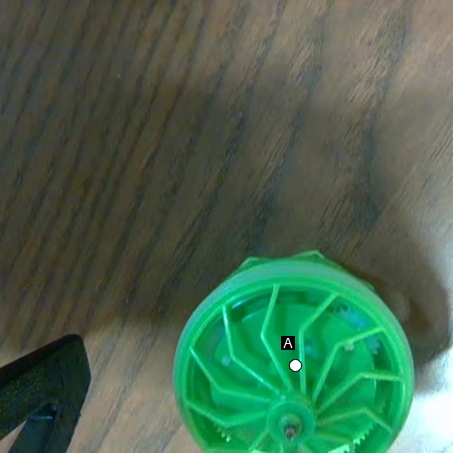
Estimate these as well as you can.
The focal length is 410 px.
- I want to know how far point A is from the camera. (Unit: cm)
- ~8.1 centimeters
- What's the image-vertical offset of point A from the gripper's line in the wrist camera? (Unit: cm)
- 1.2 centimeters up
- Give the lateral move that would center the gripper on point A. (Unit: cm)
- 0.3 centimeters right
